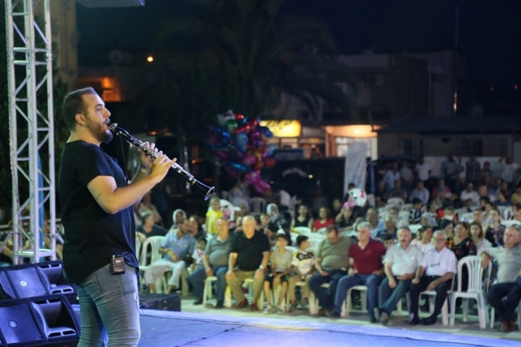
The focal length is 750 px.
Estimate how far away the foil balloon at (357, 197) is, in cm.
1220.3
